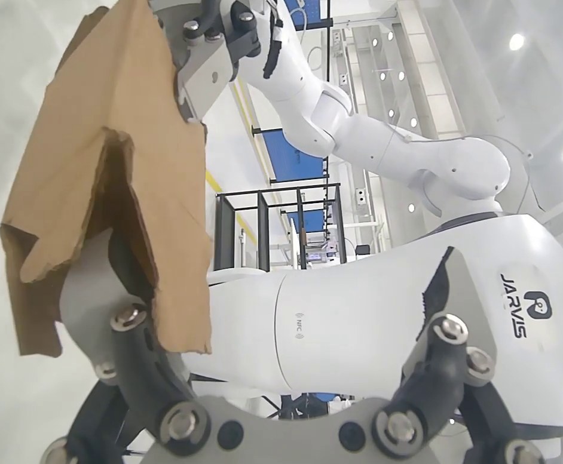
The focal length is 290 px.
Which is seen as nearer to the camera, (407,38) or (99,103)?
(99,103)

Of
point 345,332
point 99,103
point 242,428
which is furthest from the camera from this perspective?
point 345,332

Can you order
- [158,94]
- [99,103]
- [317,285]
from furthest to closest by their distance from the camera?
[317,285], [158,94], [99,103]

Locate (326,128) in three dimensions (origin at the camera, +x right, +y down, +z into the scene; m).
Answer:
(0.073, -0.170, 0.468)

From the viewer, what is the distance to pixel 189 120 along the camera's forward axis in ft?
0.476

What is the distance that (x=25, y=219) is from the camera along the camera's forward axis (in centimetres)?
8.8

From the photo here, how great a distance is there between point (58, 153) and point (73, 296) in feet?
0.156

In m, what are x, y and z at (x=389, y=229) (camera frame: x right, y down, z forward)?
(2.099, -0.046, 5.446)

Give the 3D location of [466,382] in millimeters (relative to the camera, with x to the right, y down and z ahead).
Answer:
(51, 41, 74)

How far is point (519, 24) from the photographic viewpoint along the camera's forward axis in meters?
3.526

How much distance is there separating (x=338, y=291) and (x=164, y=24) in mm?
381

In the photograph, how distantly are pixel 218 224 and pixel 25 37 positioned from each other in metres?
2.270

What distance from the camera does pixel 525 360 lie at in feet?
0.953

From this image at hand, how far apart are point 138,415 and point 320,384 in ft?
1.405

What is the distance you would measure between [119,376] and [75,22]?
0.449 metres

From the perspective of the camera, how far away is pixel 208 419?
0.061 m

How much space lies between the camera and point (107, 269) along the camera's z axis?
85mm

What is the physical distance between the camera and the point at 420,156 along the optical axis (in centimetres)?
47.9

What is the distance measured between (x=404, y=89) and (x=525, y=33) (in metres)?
2.419

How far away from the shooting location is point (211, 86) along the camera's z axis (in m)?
0.152

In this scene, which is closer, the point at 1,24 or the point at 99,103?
the point at 99,103

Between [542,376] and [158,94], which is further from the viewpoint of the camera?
[542,376]

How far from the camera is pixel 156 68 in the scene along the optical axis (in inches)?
4.69
